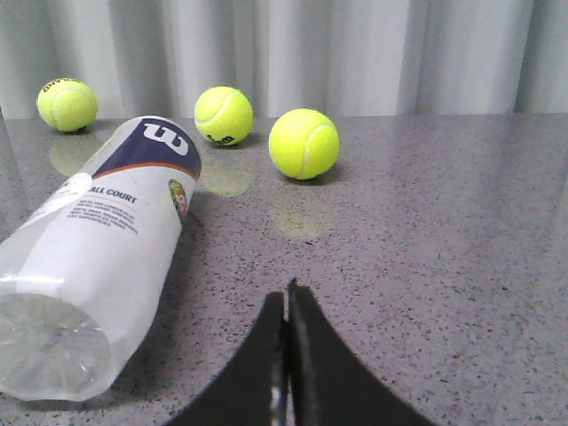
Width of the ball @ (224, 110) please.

~6.7 cm

